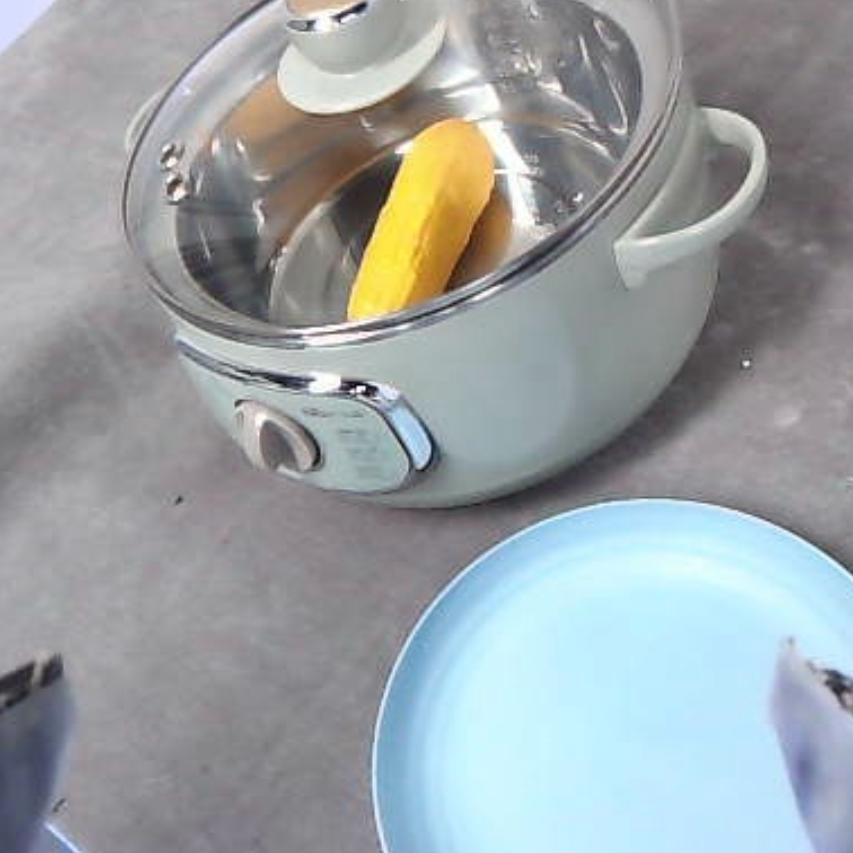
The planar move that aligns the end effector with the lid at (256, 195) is 83 mm left and 26 mm up.
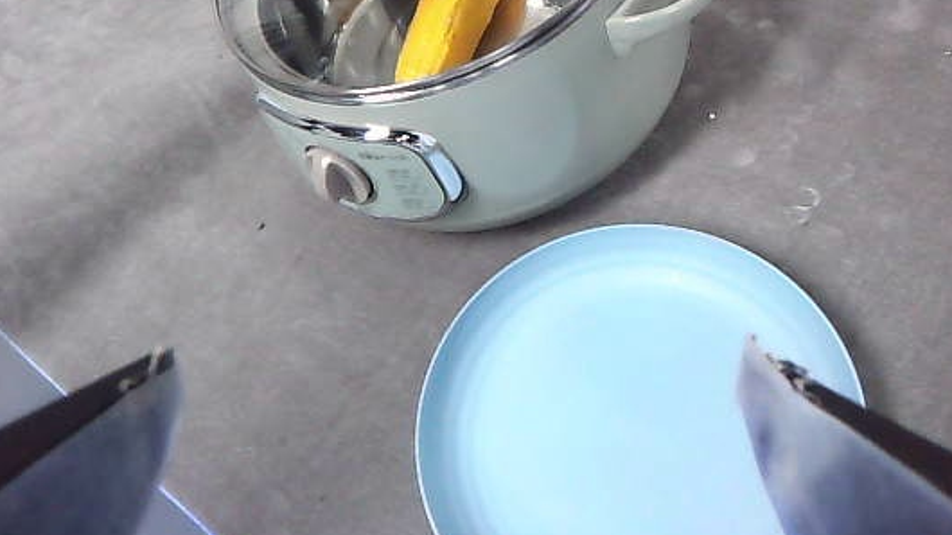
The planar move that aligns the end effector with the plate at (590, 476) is 57 mm right and 176 mm down.
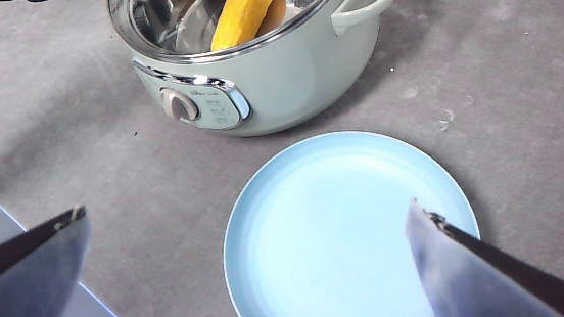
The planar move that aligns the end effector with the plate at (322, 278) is 57 mm right and 176 mm down.
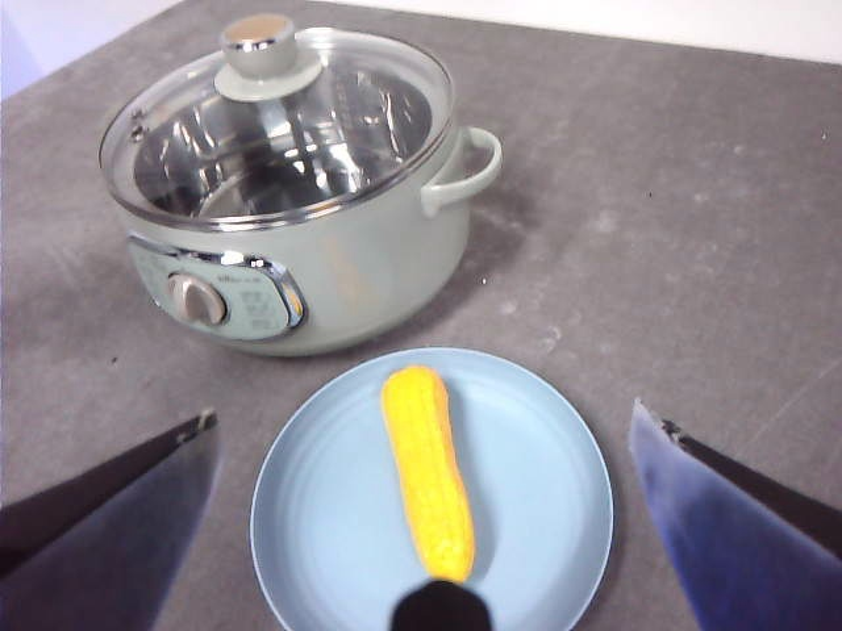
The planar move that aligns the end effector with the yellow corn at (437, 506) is 3 mm right and 135 mm down.
